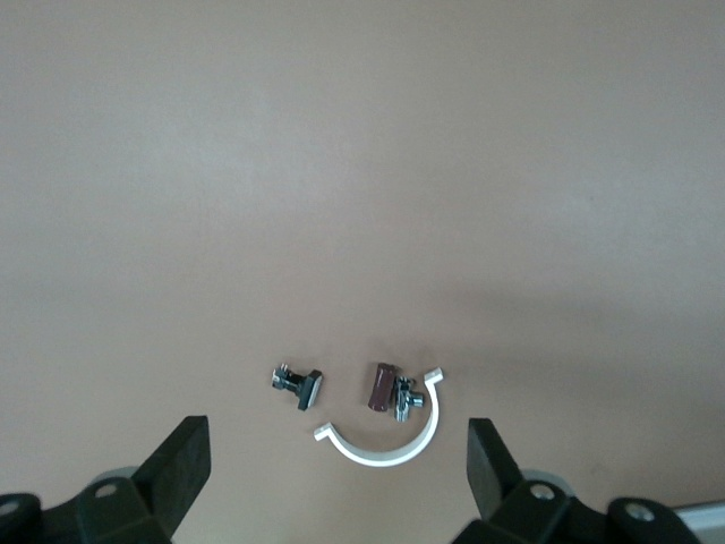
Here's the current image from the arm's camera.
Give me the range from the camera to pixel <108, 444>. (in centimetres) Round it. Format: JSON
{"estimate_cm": 64}
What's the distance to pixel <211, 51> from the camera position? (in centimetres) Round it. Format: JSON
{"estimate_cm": 57}
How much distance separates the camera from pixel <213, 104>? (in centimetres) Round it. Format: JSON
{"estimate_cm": 58}
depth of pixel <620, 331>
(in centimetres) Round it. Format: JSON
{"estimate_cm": 60}
